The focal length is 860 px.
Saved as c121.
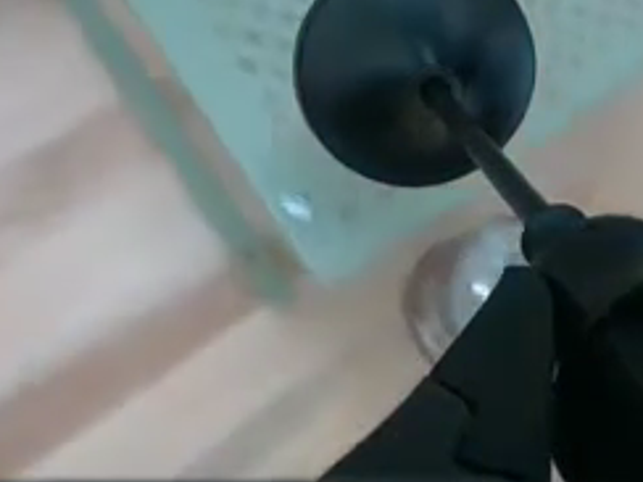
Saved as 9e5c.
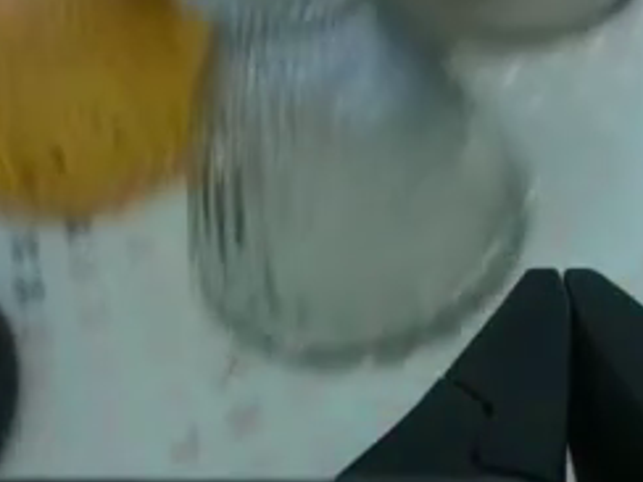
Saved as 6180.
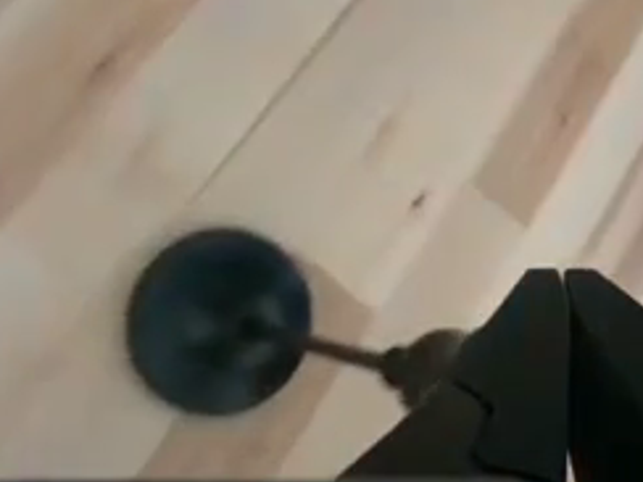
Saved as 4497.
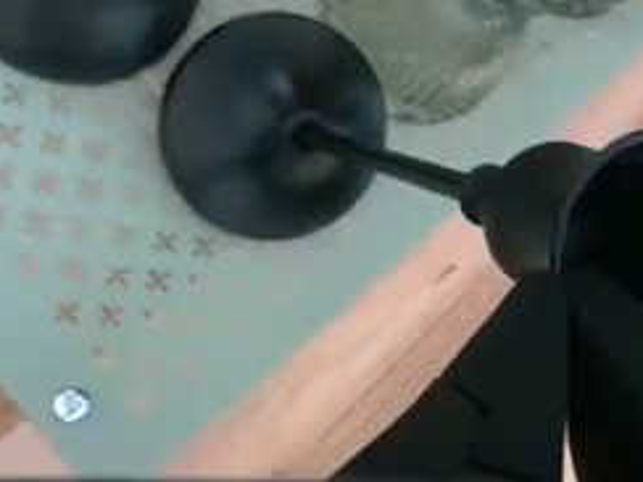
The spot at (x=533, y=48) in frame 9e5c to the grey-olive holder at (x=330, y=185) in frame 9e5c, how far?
Approximately 8.0 cm.

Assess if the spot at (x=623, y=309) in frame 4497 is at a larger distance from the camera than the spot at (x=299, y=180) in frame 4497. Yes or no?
No

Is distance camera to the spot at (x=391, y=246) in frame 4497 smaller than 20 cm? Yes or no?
No

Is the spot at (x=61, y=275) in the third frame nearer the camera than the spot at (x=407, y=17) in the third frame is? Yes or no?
Yes

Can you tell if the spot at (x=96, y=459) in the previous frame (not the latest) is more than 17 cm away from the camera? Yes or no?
Yes

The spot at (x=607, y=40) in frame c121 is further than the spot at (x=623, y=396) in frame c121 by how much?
Approximately 26.4 cm.

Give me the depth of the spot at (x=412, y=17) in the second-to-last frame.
Close to 36.5 cm.

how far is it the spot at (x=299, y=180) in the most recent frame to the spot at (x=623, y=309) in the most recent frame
Around 17.5 cm, point to point.

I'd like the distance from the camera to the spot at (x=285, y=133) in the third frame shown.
34.2 cm.

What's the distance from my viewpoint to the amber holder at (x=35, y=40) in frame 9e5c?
Maybe 17.7 cm.

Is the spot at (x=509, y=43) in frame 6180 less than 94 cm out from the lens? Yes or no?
Yes

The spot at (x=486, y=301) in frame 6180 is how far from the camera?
The depth is 38.7 cm.

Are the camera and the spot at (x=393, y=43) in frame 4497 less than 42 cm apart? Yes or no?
Yes

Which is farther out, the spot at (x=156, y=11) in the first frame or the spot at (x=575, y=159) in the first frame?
The spot at (x=575, y=159) in the first frame lies farther out.

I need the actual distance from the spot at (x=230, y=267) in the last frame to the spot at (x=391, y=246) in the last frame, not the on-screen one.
5.4 cm

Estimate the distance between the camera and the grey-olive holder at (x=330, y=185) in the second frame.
It's about 14.2 cm away.

